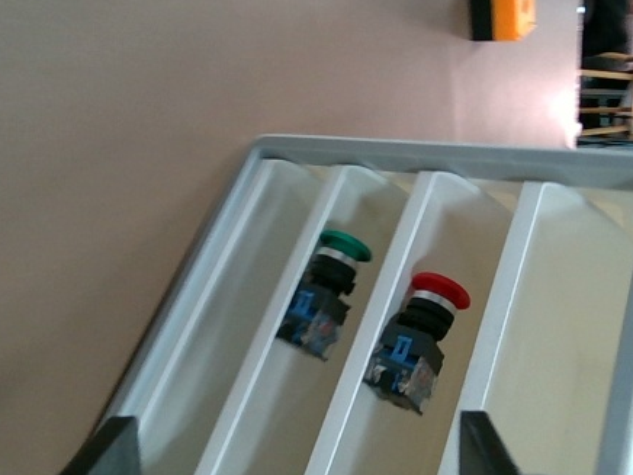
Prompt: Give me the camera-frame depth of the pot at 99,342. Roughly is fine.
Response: I can't spot any pot.

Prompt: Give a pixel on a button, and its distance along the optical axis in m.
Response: 417,339, 0.32 m

